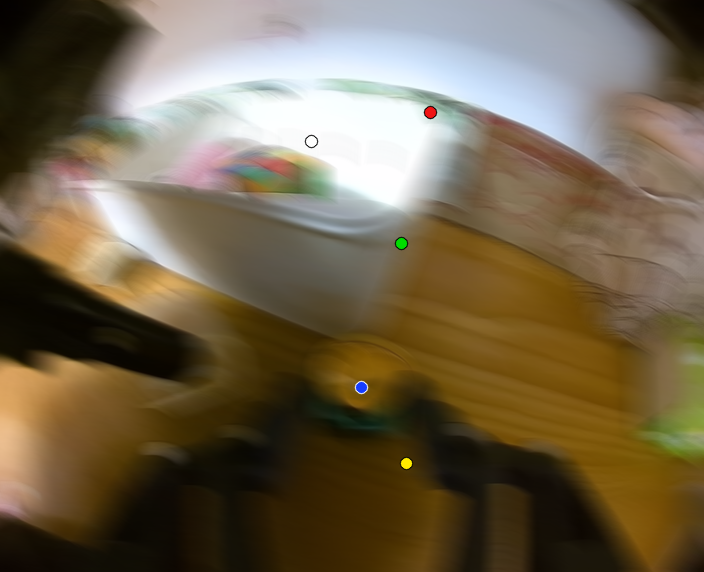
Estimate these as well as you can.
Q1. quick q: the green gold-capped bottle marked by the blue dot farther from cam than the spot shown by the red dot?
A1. no

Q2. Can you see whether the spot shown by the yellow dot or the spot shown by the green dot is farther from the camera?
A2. the spot shown by the yellow dot

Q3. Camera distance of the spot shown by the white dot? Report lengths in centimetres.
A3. about 28.9 centimeters

